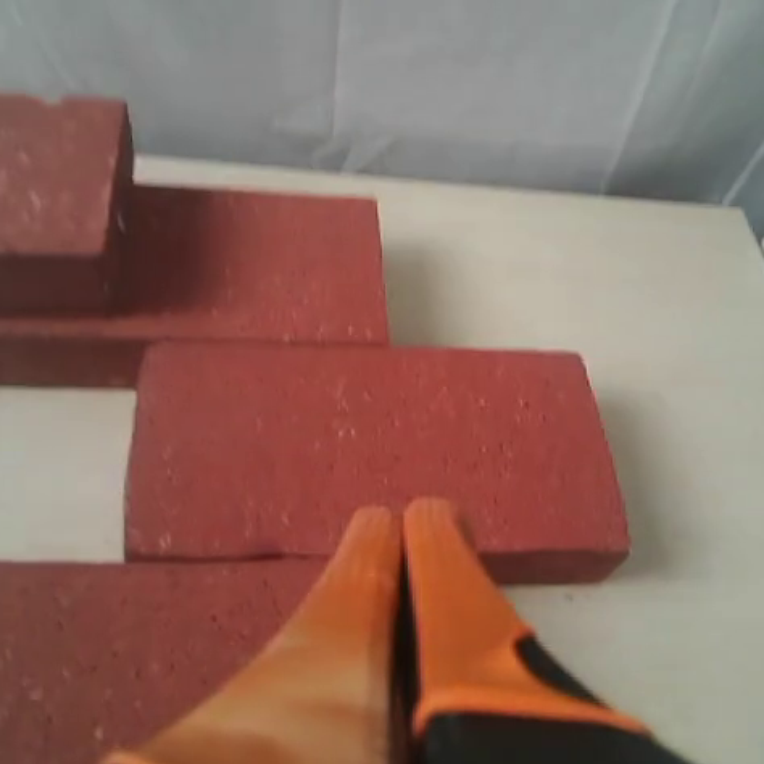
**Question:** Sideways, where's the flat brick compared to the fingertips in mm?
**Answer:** 20 mm left

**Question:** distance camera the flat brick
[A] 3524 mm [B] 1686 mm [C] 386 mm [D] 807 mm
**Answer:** C

